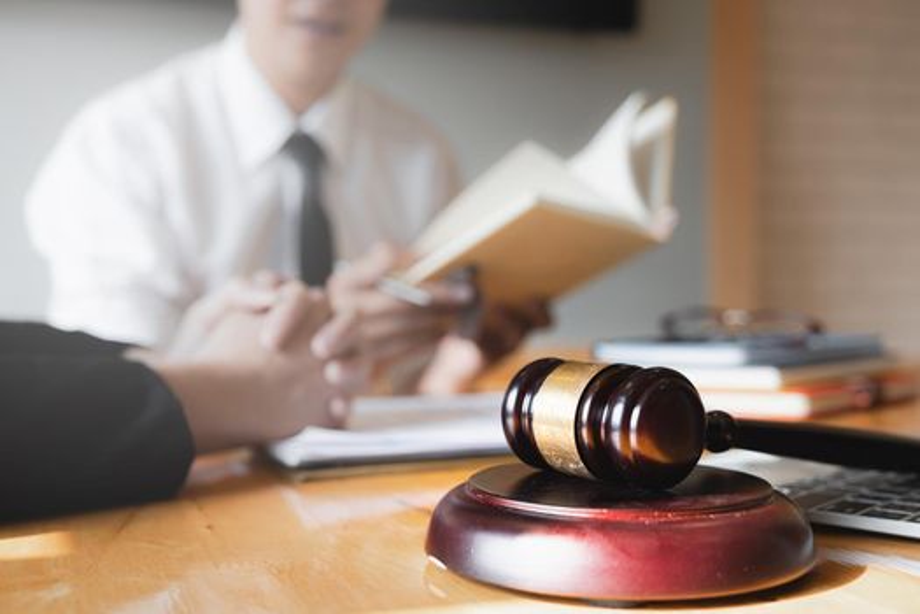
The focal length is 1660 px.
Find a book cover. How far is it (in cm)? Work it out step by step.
Pixel: (738, 351)
Endpoints: (594, 355), (882, 348)
Apparent span = sqrt((882 - 594)^2 + (355 - 348)^2) = 288 px
Physical span: about 20.6 cm
Depth = focal length * physical span / apparent span = 1660 * 20.6 / 288 = 118.7 cm
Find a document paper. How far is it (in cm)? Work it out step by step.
Pixel: (402, 432)
Endpoints: (268, 451), (500, 418)
Apparent span = sqrt((500 - 268)^2 + (451 - 418)^2) = 234 px
Physical span: about 13.7 cm
Depth = focal length * physical span / apparent span = 1660 * 13.7 / 234 = 97.2 cm
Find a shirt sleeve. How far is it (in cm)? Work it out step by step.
Pixel: (107, 230)
Endpoints: (92, 106), (125, 341)
Apparent span = sqrt((125 - 92)^2 + (341 - 106)^2) = 237 px
Physical span: about 23.0 cm
Depth = focal length * physical span / apparent span = 1660 * 23.0 / 237 = 161.1 cm
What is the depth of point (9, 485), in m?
0.835
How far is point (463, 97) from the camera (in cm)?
184.6
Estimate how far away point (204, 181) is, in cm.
169.1
